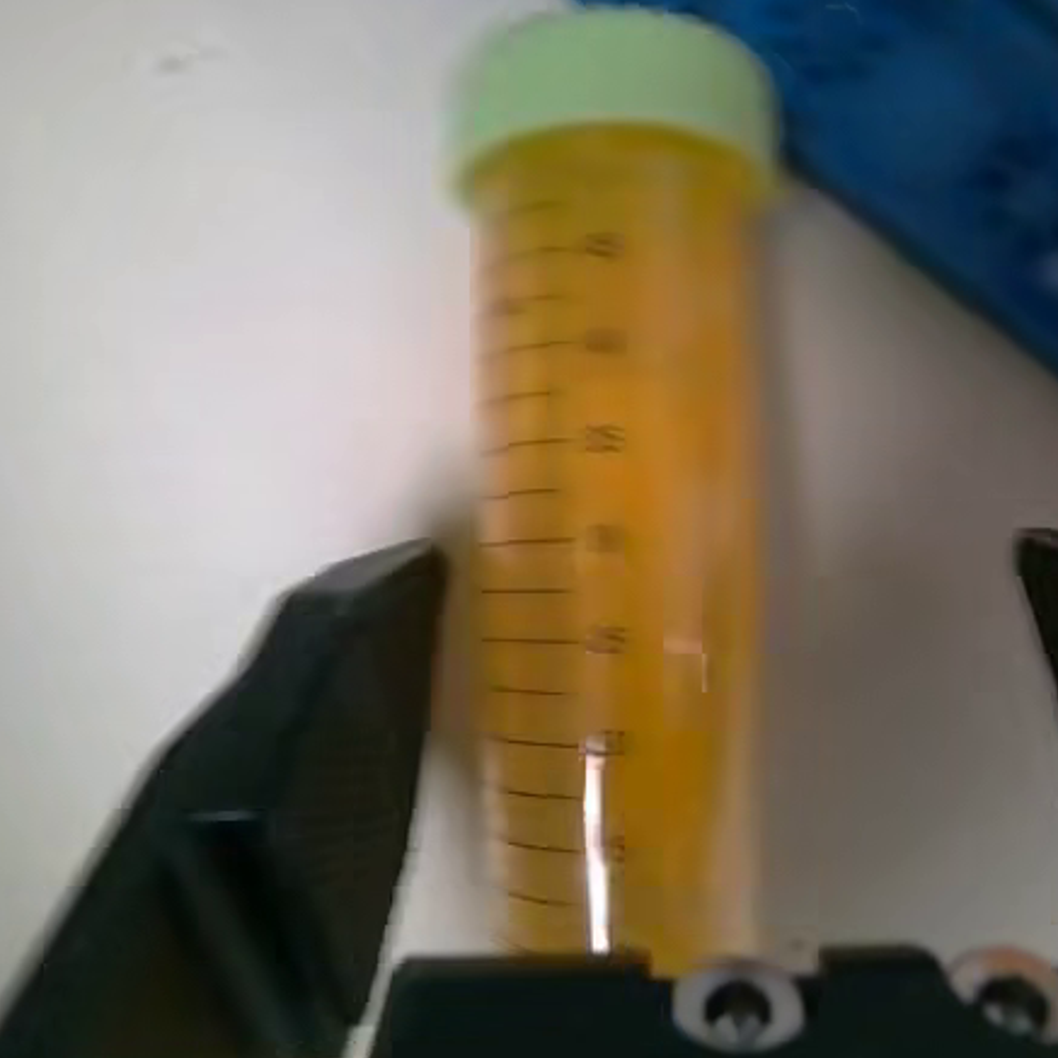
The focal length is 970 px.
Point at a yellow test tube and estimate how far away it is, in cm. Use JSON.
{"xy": [618, 127], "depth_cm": 9.0}
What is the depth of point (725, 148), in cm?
9.4
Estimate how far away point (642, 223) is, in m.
0.093
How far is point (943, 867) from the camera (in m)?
0.106
